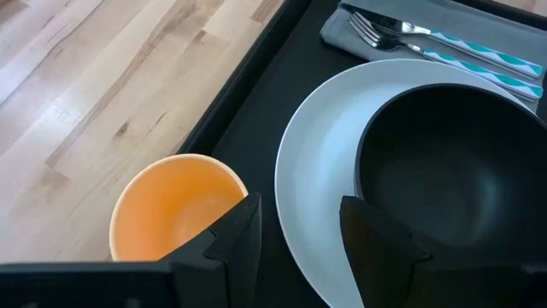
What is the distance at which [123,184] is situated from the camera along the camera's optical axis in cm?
28.6

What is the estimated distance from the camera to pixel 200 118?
0.30m

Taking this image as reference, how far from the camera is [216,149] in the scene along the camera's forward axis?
0.976 feet

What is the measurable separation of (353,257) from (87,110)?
34.1 cm

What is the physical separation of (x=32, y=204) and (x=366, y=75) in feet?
1.21

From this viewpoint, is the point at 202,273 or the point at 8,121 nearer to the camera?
the point at 202,273

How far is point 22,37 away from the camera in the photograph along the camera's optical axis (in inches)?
13.74

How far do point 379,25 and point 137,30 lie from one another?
31.4 cm

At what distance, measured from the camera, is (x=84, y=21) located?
1.184 feet

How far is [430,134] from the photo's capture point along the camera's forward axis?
0.26 meters

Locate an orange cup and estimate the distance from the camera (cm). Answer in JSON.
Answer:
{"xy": [171, 210], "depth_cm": 24.0}

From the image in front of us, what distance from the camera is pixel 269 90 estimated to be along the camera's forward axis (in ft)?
1.06

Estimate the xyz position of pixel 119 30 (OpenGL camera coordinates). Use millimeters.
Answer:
(-207, 167, -361)

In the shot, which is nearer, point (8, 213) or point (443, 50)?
point (8, 213)

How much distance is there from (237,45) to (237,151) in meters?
0.16

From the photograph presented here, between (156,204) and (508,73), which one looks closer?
(156,204)

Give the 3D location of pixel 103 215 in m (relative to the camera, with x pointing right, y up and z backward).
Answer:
(-0.171, -0.058, -0.272)

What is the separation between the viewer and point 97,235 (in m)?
0.26
